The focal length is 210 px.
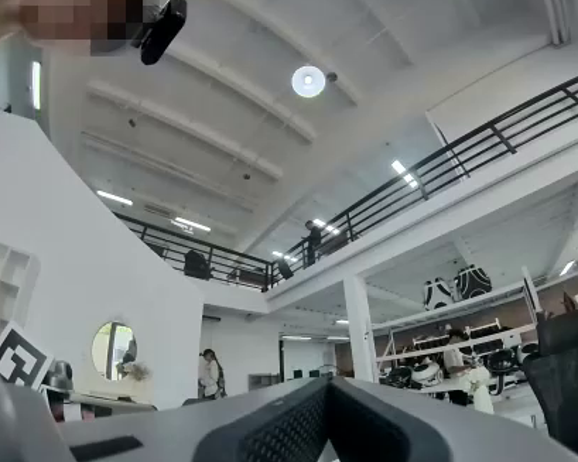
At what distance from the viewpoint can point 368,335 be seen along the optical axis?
2.370 meters

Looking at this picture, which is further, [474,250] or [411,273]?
[411,273]

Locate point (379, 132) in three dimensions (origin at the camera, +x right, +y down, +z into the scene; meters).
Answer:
(1.612, -1.927, 3.703)

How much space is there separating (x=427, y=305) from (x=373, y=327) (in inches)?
29.64

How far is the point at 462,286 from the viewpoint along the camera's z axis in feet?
5.623

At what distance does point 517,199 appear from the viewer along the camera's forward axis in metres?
1.379

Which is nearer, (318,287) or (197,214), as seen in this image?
(318,287)

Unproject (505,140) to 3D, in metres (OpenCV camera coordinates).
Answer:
(2.511, -1.276, 1.753)

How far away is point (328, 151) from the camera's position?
4850 millimetres

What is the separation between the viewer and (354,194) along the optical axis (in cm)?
662.9

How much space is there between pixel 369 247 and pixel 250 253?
18.086 ft

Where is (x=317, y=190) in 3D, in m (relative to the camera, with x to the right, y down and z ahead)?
(0.641, -0.969, 5.008)

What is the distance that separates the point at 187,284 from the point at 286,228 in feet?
19.510

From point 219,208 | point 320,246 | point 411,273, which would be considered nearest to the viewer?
point 411,273

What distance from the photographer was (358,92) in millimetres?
4323

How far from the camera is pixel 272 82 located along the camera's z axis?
4.538 metres

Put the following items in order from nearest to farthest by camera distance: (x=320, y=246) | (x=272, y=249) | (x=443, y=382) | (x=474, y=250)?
(x=443, y=382)
(x=474, y=250)
(x=320, y=246)
(x=272, y=249)

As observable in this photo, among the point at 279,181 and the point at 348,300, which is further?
the point at 279,181

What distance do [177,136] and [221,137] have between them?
3.880 ft

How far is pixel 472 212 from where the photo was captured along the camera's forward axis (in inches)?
68.92

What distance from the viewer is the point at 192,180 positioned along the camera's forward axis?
6420 millimetres

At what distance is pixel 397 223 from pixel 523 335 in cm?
542.8

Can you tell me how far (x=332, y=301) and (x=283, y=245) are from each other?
475.0cm
